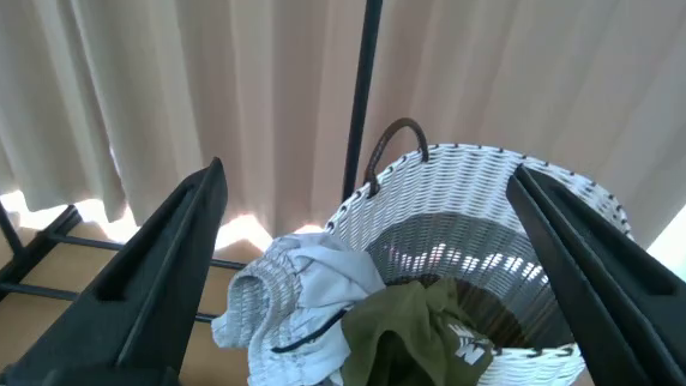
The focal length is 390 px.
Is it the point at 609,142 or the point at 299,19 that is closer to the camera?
the point at 299,19

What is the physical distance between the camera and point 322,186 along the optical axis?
0.964 meters

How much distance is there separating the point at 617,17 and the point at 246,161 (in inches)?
31.95

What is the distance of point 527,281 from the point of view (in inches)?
28.36

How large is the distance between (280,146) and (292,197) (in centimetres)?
14.7

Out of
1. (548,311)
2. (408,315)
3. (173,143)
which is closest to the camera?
(408,315)

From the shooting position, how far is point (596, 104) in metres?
0.852

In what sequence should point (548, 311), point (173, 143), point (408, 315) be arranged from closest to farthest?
point (408, 315), point (548, 311), point (173, 143)

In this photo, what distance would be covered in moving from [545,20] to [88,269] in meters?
1.089

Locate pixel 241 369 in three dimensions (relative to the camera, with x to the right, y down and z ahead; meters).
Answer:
(-0.195, 0.342, 0.750)

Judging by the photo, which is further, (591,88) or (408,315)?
(591,88)

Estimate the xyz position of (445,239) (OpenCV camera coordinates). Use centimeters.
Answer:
(20.7, 9.3, 78.6)

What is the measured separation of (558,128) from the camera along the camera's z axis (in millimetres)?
883

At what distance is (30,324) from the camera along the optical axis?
0.757 meters

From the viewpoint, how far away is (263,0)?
2.338 ft

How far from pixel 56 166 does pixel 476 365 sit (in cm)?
98.3

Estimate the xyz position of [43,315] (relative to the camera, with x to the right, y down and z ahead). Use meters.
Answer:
(-0.602, 0.248, 0.776)

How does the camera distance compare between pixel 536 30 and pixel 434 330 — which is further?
pixel 536 30

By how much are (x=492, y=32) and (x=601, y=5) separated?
0.202 metres

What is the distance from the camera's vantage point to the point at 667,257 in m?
0.916

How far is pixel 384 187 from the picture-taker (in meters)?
0.603

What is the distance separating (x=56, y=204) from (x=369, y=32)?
889 millimetres

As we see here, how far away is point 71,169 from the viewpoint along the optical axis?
2.956ft
